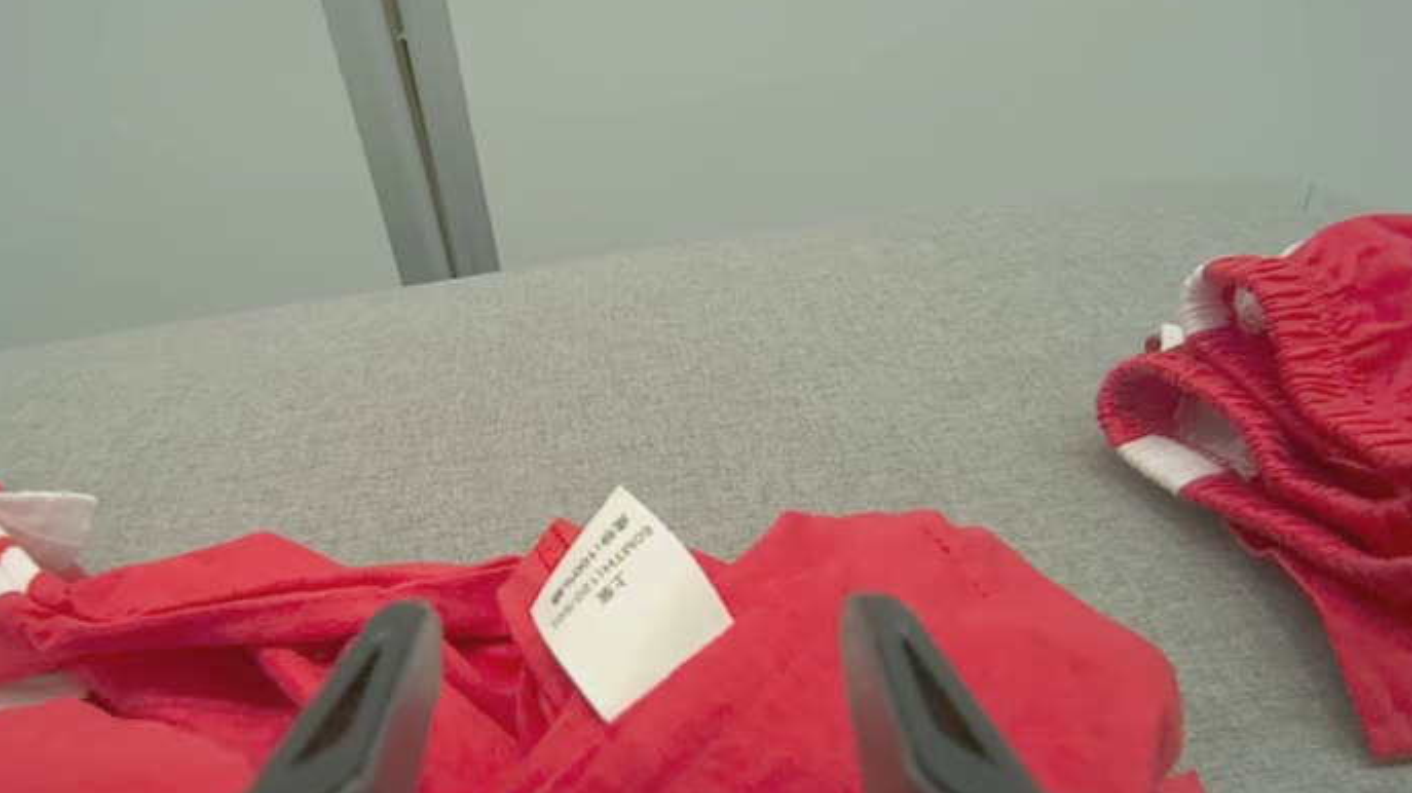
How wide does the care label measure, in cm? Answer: It's about 2.6 cm across.
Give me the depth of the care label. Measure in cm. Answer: Approximately 15.4 cm.
